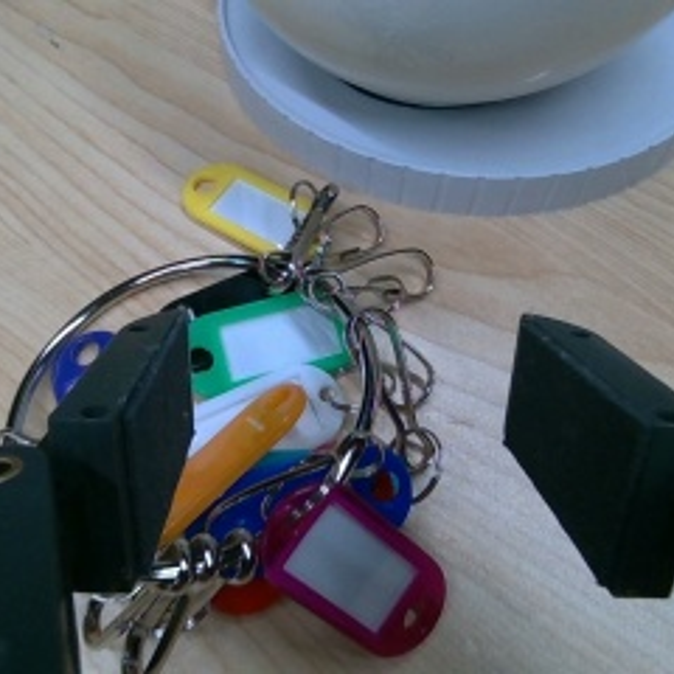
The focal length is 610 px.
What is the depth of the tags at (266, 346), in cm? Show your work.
Physical size ≈ 1.8 cm
Endpoints: (257, 302), (271, 371)
Size in the image = sqrt((271 - 257)^2 + (371 - 302)^2) = 70 px
Distance = focal length * physical size / size in the image = 610 * 1.8 / 70 = 15.7 cm
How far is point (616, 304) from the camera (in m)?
0.16
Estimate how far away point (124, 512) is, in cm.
7.1
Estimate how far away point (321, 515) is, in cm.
10.8
